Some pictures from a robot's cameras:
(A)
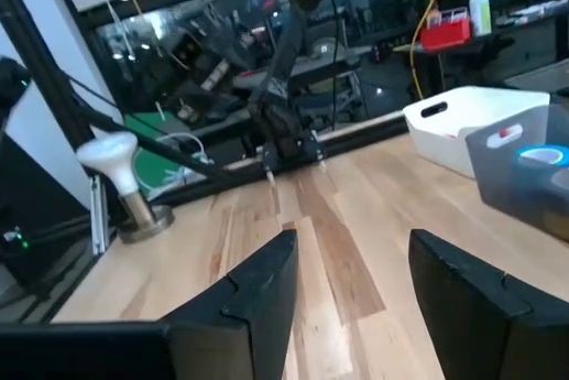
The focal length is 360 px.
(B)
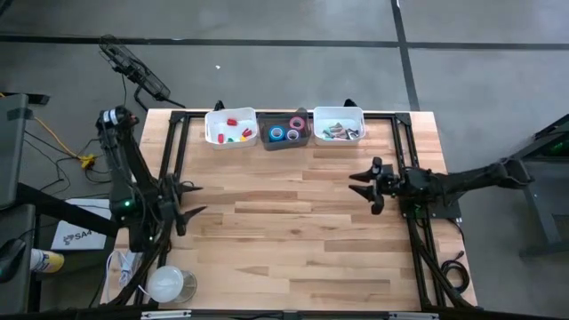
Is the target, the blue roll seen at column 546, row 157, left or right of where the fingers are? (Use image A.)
right
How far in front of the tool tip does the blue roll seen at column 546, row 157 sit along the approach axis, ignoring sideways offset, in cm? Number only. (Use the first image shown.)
27.9
